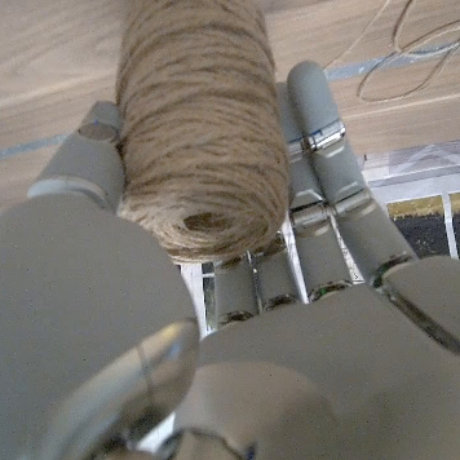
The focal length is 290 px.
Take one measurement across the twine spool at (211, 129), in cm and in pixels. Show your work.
Real size ≈ 5.2 cm
Edges: (123, 132), (279, 127)
Size in the image = √((279 − 123)² + (132 − 127)²) = 156 px
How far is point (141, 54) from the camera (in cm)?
9.8
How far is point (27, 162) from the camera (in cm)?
39.5
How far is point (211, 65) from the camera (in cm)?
9.2
